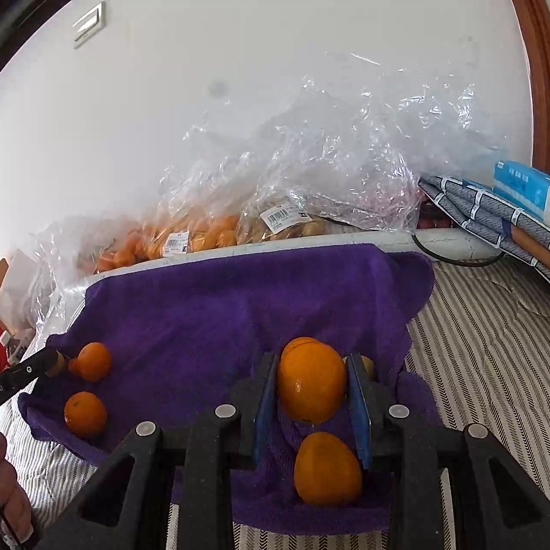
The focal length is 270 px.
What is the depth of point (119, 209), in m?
0.385
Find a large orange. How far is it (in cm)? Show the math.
Pixel: (312, 378)
Endpoints: (277, 374), (345, 386)
Apparent size = √((345 - 277)² + (386 - 374)²) = 69 px
True size ≈ 2.8 cm
Distance = focal length · true size / apparent size = 270 · 2.8 / 69 = 11.0 cm
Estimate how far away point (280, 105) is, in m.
0.299
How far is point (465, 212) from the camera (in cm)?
22.8
